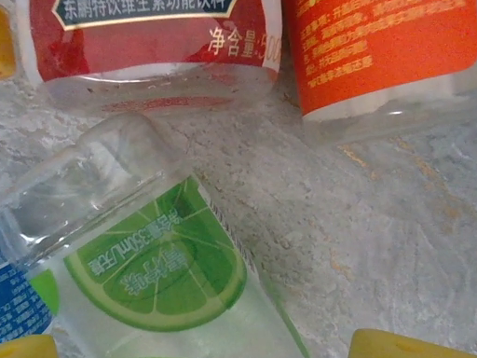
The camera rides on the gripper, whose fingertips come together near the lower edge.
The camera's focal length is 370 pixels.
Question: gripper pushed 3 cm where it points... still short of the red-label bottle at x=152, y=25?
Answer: no

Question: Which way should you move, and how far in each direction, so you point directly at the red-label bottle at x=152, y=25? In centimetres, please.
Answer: left by 1.1 cm, up by 7.5 cm

